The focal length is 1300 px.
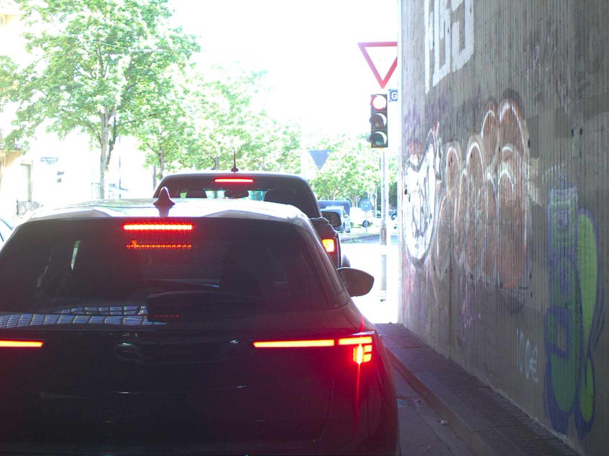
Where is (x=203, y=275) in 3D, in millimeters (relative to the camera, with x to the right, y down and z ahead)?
(-368, 172, 4725)

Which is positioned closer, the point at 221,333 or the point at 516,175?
the point at 221,333

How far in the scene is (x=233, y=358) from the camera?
4.42 m

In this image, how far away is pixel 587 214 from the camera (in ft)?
24.1

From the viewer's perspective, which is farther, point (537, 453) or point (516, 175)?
point (516, 175)

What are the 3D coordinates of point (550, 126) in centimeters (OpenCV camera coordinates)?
(157, -64, 834)

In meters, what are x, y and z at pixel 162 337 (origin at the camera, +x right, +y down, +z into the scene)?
(-0.48, 0.37, 4.38)

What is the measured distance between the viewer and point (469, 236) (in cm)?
1143

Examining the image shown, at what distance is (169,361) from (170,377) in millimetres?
52

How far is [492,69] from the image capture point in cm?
1025

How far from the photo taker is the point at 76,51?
5398cm

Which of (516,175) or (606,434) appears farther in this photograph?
(516,175)

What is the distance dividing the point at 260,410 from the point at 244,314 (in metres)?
0.34

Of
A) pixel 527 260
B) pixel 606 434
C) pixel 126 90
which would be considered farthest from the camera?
pixel 126 90

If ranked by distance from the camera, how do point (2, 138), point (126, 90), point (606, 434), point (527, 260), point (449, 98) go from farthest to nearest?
1. point (2, 138)
2. point (126, 90)
3. point (449, 98)
4. point (527, 260)
5. point (606, 434)

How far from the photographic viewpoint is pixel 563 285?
26.2ft

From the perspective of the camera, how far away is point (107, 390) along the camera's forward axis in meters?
4.26

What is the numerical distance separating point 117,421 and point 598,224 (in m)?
3.62

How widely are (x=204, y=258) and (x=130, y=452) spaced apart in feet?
2.57

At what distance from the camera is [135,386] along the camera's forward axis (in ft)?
13.9

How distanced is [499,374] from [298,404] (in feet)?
19.4

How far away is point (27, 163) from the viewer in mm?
65192

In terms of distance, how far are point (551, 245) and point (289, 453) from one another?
14.5 feet
